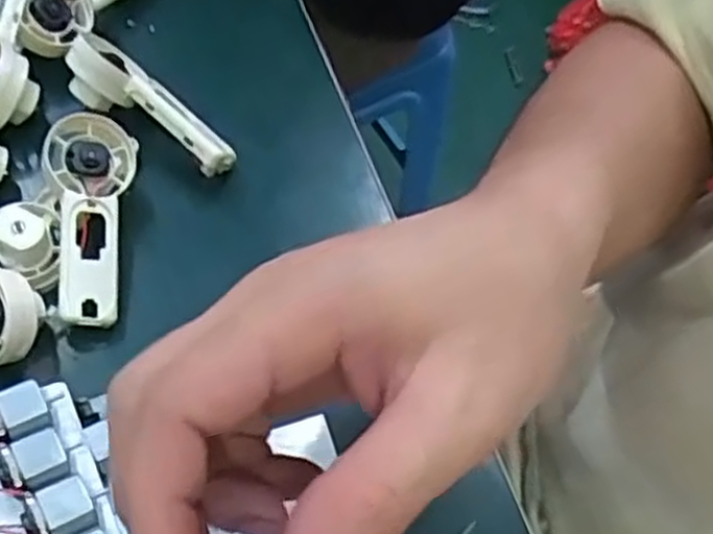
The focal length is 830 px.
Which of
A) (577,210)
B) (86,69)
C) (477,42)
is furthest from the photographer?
(477,42)

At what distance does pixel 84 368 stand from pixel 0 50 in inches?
6.17

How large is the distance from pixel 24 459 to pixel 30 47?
0.726ft

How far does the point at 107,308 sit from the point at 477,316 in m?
0.189

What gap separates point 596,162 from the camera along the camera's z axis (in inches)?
10.98

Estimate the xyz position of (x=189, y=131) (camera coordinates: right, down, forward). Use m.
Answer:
(-0.076, -0.061, 0.373)

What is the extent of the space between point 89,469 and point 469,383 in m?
0.155

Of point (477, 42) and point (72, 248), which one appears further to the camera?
point (477, 42)

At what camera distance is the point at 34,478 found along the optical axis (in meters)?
0.260

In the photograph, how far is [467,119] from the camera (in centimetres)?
140.7

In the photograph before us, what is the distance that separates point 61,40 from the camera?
1.291 ft

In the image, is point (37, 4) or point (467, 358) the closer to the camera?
point (467, 358)

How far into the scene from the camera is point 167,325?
373 millimetres

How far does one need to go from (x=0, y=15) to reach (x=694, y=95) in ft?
1.010

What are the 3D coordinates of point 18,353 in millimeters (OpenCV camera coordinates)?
(-135, 34, 315)

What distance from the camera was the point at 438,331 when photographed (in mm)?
195

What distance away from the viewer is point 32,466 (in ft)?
0.860

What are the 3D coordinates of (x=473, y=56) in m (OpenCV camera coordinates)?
(0.180, -0.334, 1.405)

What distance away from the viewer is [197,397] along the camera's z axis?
0.178 m

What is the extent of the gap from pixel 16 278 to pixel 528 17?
1.276m

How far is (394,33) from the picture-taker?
28.47 inches

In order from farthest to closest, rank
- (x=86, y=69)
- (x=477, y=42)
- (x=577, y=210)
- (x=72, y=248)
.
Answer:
1. (x=477, y=42)
2. (x=86, y=69)
3. (x=72, y=248)
4. (x=577, y=210)
